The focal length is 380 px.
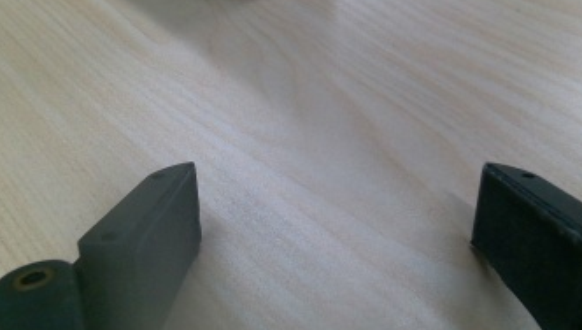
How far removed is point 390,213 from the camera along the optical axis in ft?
0.36

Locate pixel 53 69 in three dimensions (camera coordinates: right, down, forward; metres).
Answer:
(-0.086, -0.035, 0.140)

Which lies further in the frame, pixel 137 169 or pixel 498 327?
pixel 137 169

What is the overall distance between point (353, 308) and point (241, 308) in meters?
0.03

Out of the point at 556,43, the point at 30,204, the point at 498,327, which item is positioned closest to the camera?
the point at 498,327

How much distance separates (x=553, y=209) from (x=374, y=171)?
2.12 inches

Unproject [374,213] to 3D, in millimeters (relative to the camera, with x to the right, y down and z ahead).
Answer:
(24, 14, 109)

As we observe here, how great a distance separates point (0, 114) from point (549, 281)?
0.533 feet

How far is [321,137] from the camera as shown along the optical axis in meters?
0.12

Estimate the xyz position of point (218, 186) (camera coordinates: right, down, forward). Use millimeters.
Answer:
(-22, 6, 115)

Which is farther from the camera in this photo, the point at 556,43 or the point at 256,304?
the point at 556,43

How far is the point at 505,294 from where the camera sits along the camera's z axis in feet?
0.32

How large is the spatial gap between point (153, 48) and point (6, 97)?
2.06 inches

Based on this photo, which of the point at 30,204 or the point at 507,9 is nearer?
the point at 30,204

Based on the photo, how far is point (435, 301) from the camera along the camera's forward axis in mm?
97

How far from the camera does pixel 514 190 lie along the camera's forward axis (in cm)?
7.5

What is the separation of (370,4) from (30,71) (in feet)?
0.43

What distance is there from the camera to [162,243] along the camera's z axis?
0.07 m

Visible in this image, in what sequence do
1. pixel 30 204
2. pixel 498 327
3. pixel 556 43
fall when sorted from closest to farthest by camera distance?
1. pixel 498 327
2. pixel 30 204
3. pixel 556 43

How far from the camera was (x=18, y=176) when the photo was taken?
0.390 ft

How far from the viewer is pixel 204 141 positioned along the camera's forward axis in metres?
0.12

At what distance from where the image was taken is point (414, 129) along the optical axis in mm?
122
